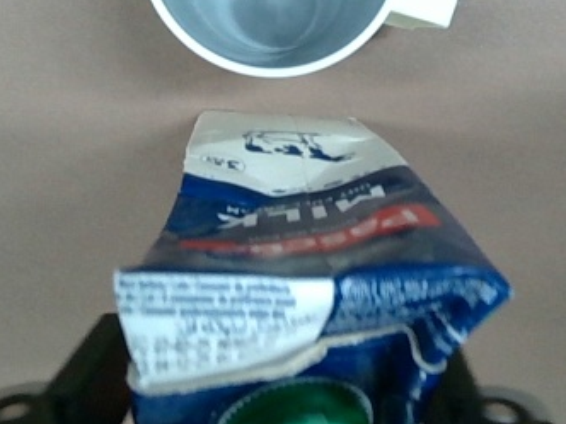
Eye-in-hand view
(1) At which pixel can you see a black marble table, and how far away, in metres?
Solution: I can't spot any black marble table.
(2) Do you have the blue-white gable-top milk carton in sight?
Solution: Yes.
